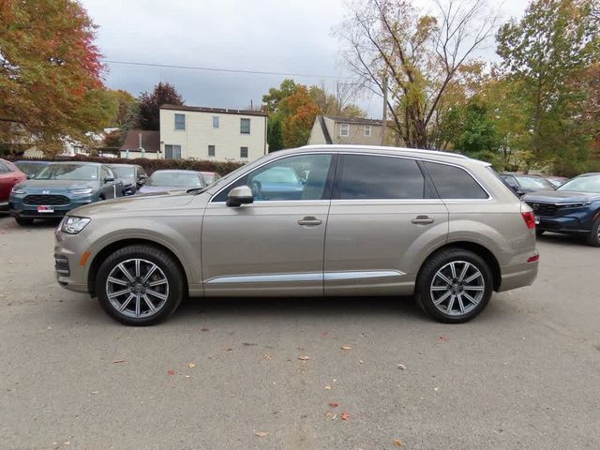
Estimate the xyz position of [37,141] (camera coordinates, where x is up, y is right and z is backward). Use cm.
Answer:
(382, -1197, -1930)

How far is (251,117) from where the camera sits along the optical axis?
39031 mm

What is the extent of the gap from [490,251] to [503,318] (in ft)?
2.81

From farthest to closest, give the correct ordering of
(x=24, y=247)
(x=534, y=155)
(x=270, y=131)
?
(x=270, y=131) > (x=534, y=155) > (x=24, y=247)

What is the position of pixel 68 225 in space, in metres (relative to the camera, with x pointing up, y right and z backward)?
(0.00, -2.30, -4.21)

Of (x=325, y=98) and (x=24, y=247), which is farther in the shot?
(x=325, y=98)

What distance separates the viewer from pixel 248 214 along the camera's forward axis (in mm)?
4113

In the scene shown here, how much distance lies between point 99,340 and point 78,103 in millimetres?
17903

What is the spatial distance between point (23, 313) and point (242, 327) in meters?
2.37

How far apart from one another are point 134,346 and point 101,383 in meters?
0.63

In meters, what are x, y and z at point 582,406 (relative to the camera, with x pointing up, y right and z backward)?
(-1.27, 1.98, -2.97)

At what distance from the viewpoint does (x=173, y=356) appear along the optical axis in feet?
11.7

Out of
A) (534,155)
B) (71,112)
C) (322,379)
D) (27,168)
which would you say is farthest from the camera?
(534,155)

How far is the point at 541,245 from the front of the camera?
9523 mm

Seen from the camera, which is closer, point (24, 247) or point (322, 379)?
point (322, 379)

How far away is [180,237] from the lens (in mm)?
4074

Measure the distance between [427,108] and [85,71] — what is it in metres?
18.9

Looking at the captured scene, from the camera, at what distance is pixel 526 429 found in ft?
8.86

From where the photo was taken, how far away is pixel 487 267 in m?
4.41

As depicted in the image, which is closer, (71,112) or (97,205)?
(97,205)

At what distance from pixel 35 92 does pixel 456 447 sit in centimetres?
1816

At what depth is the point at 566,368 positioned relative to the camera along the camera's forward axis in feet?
11.6

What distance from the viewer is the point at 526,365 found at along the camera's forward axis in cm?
357
